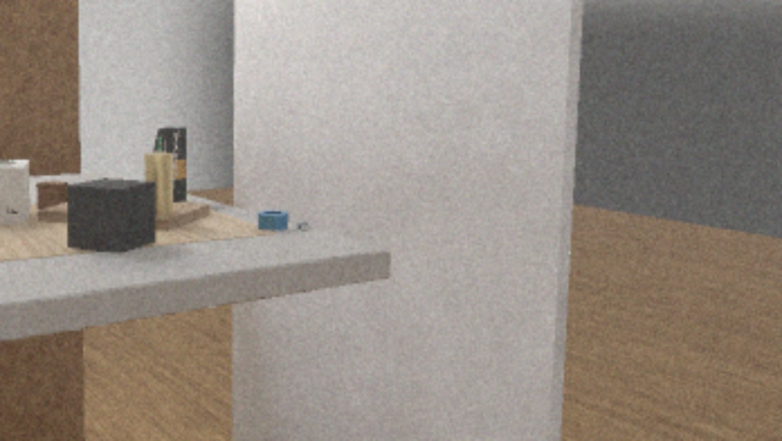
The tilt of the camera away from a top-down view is 80 deg.
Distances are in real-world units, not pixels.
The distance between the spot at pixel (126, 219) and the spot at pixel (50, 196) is 10.5 in.
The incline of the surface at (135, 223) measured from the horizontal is 90 deg.
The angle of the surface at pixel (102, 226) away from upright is 0 deg.
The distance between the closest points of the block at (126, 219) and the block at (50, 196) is 7.1 in.
